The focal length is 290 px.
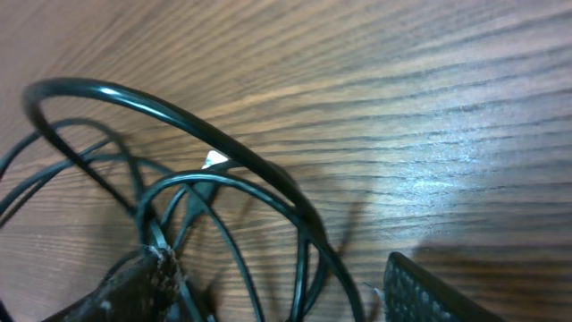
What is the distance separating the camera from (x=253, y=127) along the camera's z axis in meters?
0.169

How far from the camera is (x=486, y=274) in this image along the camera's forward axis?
4.14 inches

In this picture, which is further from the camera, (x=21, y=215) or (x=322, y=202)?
(x=21, y=215)

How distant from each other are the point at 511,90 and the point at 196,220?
0.567 feet

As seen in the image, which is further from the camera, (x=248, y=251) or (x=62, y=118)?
(x=62, y=118)

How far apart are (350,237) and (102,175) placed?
22.2 cm

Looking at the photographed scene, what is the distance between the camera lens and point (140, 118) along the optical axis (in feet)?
0.755

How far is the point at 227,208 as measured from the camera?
0.567 feet

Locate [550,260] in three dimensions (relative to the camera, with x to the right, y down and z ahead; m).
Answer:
(0.090, 0.034, 0.097)

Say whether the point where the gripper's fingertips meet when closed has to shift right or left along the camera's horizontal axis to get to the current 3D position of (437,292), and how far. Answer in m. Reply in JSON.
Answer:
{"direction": "right", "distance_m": 0.036}

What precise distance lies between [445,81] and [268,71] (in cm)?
9.2

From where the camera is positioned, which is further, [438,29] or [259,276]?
[259,276]

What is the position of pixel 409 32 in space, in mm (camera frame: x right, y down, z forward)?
(56, -57, 129)

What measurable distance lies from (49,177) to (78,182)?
0.062 m

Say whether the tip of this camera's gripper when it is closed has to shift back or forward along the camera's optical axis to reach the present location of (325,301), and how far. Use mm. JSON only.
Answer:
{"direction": "forward", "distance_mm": 41}

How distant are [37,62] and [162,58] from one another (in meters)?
0.259

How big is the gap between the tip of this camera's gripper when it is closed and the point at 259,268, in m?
0.068

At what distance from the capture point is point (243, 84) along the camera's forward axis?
177 mm

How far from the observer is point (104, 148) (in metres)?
0.253

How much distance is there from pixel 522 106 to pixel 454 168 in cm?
3.2

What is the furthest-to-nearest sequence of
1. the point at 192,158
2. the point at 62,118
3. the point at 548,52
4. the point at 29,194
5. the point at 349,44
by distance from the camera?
the point at 29,194, the point at 62,118, the point at 192,158, the point at 349,44, the point at 548,52

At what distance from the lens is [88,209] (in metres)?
0.258

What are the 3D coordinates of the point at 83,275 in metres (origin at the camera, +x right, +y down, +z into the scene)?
(-0.173, 0.101, 0.249)

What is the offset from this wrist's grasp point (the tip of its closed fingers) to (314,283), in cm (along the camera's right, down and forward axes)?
(1.4, 2.3, 3.9)

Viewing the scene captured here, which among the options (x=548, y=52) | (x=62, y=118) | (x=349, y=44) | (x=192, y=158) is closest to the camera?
(x=548, y=52)

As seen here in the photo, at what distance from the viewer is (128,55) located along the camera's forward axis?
25.0 centimetres

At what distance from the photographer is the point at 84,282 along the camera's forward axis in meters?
0.247
